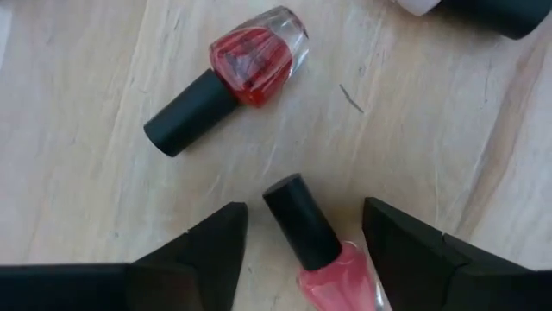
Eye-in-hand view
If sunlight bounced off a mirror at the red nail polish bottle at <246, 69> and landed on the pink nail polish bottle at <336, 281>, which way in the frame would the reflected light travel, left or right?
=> right
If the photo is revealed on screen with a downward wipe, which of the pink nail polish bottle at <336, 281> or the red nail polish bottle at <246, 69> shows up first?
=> the red nail polish bottle
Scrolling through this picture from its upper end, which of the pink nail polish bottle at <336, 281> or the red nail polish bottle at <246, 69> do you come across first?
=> the red nail polish bottle
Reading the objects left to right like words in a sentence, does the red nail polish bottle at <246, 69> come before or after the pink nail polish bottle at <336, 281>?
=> before
